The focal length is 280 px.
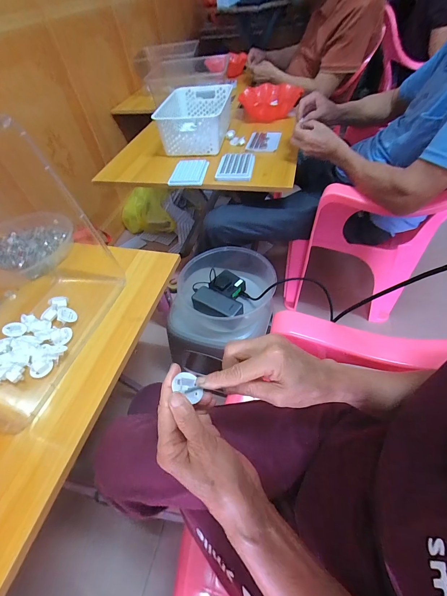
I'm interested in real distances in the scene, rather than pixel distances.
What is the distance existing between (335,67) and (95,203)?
119.0 cm

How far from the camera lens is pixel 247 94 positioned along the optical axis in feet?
3.495

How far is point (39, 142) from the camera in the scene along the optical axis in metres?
1.049

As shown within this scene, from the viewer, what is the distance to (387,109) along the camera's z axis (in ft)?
2.868

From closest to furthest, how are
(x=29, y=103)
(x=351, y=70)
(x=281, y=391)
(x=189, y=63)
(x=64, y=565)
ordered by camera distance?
(x=281, y=391) < (x=64, y=565) < (x=29, y=103) < (x=351, y=70) < (x=189, y=63)

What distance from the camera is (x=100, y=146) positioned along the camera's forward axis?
1.269 metres

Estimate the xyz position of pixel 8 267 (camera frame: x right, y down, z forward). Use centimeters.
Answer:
(-47.7, -6.8, 61.1)

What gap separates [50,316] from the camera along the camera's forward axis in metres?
0.487

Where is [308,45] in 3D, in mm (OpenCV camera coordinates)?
(380, -1124, 1229)

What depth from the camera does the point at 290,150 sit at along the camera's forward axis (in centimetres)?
85.7

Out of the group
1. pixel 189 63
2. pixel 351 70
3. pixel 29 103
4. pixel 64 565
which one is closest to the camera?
pixel 64 565

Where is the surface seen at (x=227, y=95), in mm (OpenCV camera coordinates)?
(14, -738, 1007)

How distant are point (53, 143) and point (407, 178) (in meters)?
1.223

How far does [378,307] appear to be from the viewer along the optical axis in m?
1.017

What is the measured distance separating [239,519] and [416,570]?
0.120m

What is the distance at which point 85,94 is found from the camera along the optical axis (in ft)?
3.876

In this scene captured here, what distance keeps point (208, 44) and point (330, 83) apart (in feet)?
5.321

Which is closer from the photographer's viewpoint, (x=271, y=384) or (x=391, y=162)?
(x=271, y=384)

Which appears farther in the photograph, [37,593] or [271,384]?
[37,593]

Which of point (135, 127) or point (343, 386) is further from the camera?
point (135, 127)

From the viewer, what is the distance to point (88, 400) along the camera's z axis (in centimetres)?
41.1

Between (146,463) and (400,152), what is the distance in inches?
32.54

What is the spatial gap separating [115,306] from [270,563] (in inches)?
16.66
